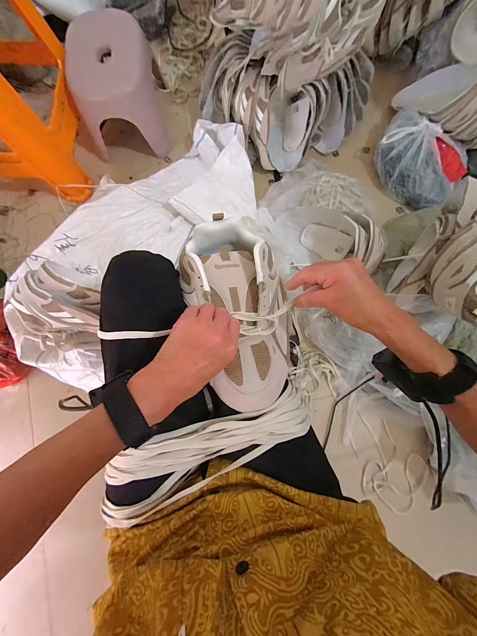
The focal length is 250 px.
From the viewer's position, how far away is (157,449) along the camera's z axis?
0.302 m

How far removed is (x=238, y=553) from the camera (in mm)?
243

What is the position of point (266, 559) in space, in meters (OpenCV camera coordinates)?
(0.026, 0.222, 0.229)

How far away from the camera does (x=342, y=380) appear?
0.676 meters

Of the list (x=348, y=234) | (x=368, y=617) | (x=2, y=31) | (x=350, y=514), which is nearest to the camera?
(x=368, y=617)

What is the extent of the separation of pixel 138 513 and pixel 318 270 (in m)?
0.356

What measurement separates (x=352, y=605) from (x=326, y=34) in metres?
0.877

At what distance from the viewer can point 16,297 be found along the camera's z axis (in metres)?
0.494

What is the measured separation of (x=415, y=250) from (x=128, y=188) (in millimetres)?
801

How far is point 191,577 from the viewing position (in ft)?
0.692

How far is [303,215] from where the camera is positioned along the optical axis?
26.54 inches

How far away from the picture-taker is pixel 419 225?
2.203ft

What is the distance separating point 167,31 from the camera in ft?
2.711

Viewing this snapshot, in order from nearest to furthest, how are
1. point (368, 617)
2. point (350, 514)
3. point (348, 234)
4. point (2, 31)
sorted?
point (368, 617), point (350, 514), point (348, 234), point (2, 31)

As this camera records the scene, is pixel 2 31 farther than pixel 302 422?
Yes

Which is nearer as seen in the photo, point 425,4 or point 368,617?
point 368,617

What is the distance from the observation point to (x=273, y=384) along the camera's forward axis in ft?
1.063

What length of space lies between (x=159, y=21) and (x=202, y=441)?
125.1 centimetres

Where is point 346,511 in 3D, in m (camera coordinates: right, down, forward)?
(0.130, 0.233, 0.300)

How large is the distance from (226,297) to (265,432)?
18.0cm

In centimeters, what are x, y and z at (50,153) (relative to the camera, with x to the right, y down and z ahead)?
(-50.0, -43.5, 66.0)

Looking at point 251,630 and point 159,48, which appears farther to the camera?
point 159,48

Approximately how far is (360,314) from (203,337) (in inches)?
6.44
